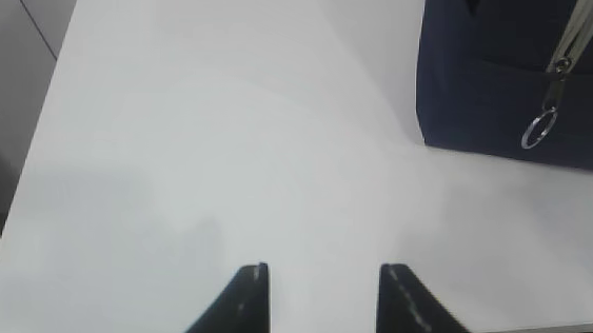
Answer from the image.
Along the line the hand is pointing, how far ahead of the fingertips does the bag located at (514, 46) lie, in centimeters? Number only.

22.7

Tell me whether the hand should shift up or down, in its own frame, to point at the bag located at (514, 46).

up

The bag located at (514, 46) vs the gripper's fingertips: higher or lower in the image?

higher

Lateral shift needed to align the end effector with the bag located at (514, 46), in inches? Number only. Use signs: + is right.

4.7

